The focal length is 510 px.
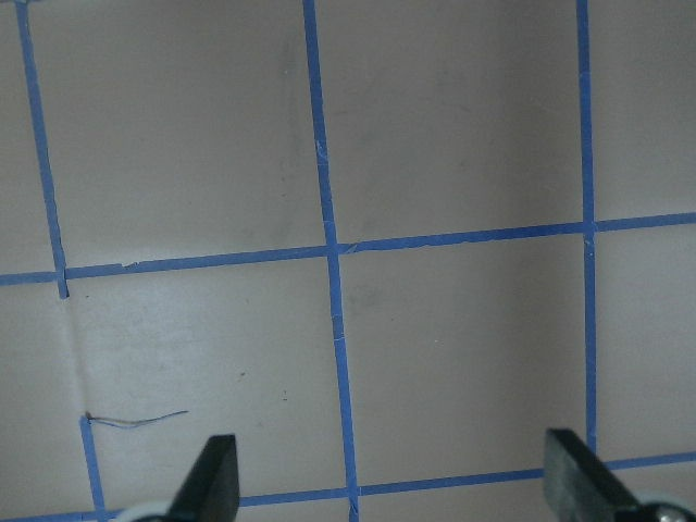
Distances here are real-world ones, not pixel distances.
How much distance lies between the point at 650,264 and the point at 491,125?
0.20m

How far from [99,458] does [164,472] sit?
64 millimetres

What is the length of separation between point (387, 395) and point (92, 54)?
1.324ft

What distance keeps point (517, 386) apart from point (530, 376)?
1.6 cm

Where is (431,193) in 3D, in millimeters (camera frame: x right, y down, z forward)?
(74, -62, 460)

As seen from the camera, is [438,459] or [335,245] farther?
[438,459]

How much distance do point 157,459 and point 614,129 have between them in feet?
1.73

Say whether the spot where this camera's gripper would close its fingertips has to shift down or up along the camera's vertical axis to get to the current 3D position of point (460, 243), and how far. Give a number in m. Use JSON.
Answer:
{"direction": "up", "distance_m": 0.074}

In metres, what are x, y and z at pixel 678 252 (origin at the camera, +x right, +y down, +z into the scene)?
(0.309, -0.008, 0.475)

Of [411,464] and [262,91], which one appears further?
[411,464]

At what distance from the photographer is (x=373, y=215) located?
461mm

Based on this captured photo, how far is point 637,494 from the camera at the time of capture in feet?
1.67

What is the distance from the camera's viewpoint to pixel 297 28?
0.44 meters

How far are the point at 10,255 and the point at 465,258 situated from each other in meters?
0.41

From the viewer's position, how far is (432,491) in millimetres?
502

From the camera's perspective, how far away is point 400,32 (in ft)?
1.44

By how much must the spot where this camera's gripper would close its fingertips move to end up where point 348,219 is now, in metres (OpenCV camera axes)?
(-0.013, -0.096, 0.301)

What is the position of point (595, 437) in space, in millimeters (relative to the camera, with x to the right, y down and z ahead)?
(242, 175, 499)

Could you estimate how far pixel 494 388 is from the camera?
1.603 ft

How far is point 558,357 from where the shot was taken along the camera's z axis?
0.49 meters

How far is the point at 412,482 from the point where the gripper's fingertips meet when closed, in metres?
0.38

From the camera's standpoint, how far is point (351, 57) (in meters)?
0.44

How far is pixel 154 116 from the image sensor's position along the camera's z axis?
443 millimetres

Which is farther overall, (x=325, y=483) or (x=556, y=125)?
(x=325, y=483)

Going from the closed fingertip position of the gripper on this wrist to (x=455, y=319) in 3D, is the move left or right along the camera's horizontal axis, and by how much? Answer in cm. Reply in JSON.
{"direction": "right", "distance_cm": 8.7}
